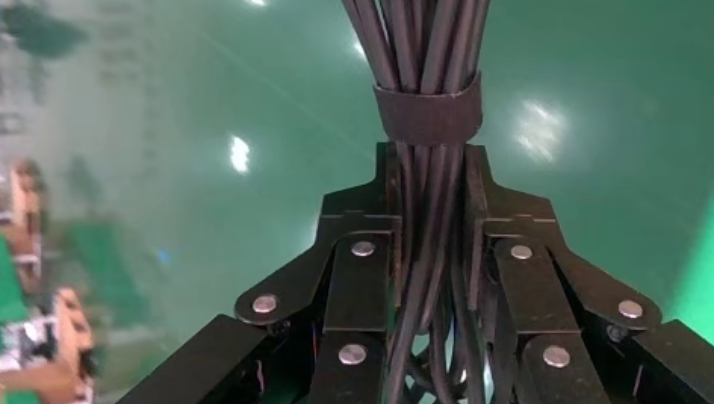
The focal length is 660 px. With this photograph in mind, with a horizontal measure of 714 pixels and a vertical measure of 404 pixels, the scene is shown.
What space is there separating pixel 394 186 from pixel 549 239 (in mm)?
36

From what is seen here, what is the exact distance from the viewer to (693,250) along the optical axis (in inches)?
14.28

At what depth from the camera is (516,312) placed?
10.4 centimetres

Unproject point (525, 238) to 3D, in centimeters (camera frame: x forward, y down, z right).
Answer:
(12.3, 0.7, 3.2)

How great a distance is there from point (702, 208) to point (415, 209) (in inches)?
10.79

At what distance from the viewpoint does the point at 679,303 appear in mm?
374

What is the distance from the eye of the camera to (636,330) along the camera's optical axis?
101mm

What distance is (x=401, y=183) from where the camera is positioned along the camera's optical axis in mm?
146

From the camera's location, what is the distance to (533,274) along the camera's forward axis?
113 millimetres

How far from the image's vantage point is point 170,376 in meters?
0.096

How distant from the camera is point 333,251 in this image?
0.126 metres

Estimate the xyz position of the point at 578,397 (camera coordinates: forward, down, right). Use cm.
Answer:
(8.6, 2.5, 2.9)

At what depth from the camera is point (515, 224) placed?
0.131 meters

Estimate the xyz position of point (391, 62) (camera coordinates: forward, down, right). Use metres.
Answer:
(0.136, -0.029, 0.007)
